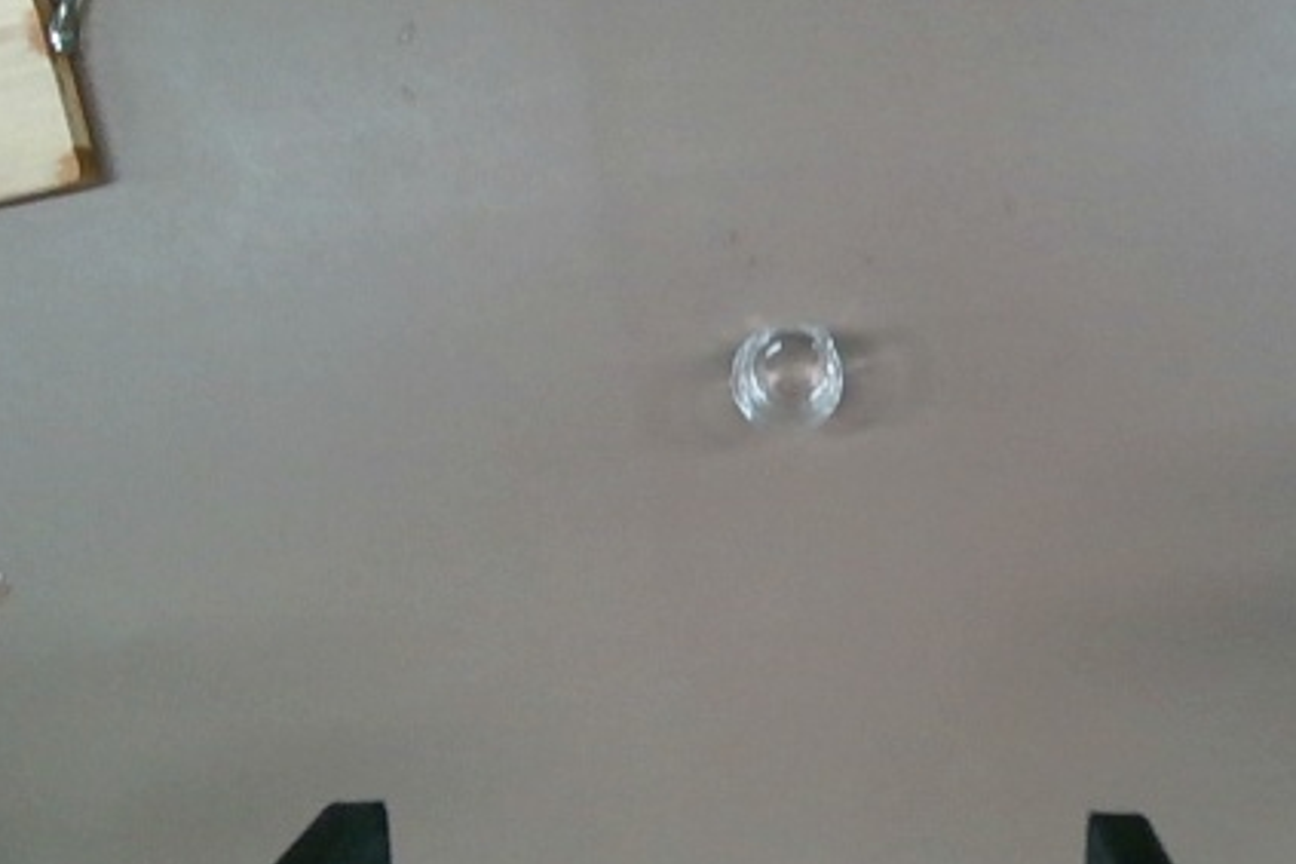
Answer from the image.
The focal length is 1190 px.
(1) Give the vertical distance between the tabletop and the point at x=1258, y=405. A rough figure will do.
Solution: 0 cm
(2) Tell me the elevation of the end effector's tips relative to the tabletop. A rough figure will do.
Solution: 42 cm
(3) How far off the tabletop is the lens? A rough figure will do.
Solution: 57 cm
